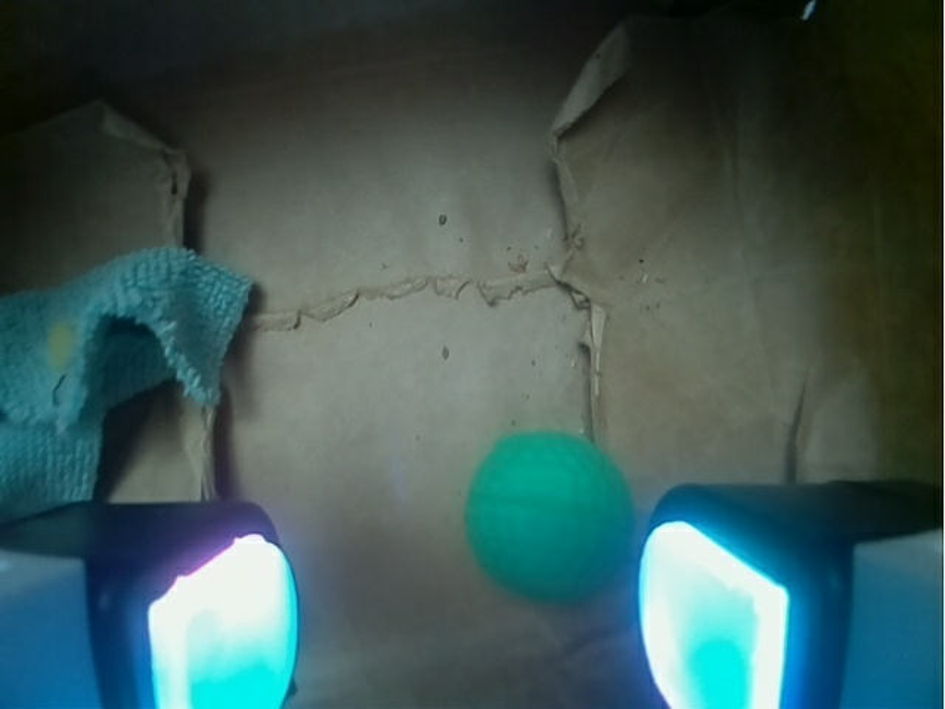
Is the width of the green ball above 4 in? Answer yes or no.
no
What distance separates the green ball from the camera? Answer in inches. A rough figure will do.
4 in
